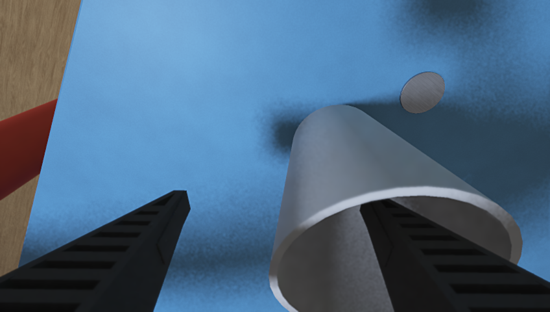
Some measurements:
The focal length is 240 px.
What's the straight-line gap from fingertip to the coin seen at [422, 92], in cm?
11.7 cm
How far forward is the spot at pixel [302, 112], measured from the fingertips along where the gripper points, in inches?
2.9 in
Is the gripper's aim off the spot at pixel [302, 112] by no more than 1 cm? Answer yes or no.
No
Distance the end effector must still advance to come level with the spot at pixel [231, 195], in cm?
7.6 cm
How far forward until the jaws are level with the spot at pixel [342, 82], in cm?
7.2 cm
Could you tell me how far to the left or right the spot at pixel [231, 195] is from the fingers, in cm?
Left: 3.7 cm
